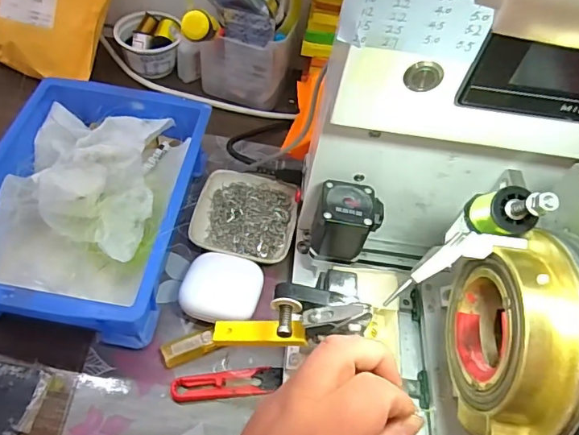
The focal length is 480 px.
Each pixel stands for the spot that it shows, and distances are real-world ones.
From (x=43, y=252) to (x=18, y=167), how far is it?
0.283 ft

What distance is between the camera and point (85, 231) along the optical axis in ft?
1.346

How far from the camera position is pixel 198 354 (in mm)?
405

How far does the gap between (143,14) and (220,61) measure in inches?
5.10

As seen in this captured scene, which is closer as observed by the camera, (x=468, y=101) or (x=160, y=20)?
(x=468, y=101)

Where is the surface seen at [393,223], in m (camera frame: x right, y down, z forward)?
(0.094, 0.005, 0.447)

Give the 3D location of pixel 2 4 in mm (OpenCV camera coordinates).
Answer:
(-330, -246, 519)

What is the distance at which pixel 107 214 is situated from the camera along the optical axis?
42.3cm

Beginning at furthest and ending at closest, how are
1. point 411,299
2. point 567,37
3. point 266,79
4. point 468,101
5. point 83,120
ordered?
point 266,79 → point 83,120 → point 411,299 → point 468,101 → point 567,37

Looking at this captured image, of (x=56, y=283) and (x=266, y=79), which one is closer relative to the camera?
(x=56, y=283)

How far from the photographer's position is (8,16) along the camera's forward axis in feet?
1.711

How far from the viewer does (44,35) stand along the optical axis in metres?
0.526

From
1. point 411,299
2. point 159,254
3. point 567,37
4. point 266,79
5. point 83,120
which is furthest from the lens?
point 266,79

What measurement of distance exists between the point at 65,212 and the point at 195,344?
0.511ft

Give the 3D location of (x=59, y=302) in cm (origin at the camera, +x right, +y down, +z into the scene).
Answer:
(-16.7, 6.2, 34.1)

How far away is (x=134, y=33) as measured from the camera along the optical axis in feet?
1.865

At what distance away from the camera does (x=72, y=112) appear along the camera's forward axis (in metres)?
0.487

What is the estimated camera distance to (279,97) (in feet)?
1.918

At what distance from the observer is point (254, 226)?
46.7 centimetres

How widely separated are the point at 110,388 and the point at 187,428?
0.070 meters

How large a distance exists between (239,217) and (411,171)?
0.170 m

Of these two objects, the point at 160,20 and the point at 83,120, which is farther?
the point at 160,20

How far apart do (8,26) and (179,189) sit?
322 millimetres
